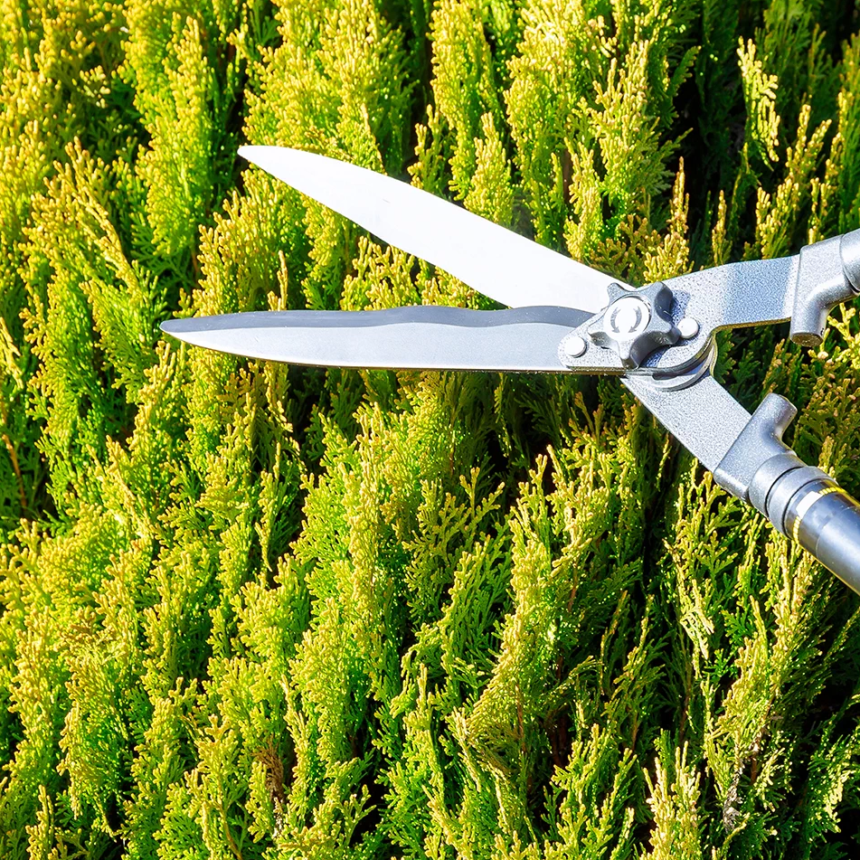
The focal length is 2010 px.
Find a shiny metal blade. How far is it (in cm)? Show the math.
Location: (392, 335)
Opposite edges: (160, 326), (570, 332)
Span in the image = sqrt((570 - 160)^2 + (332 - 326)^2) = 410 px
Actual span: about 23.1 cm
Depth = focal length * actual span / span in the image = 2010 * 23.1 / 410 = 113.2 cm
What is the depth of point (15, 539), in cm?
130.5
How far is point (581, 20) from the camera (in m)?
1.208
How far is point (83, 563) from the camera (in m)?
1.247
